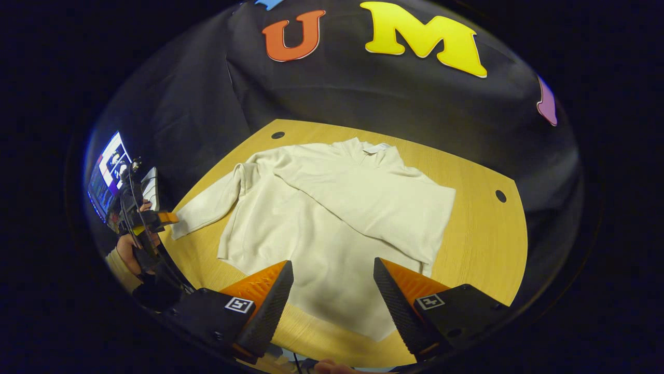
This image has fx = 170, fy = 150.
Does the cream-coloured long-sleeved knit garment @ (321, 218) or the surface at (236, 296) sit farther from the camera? cream-coloured long-sleeved knit garment @ (321, 218)
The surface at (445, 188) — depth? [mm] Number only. 351
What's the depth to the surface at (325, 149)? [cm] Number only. 49.7
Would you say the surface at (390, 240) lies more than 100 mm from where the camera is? Yep.
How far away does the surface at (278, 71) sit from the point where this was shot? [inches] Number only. 19.6
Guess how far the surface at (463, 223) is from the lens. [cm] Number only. 30.3
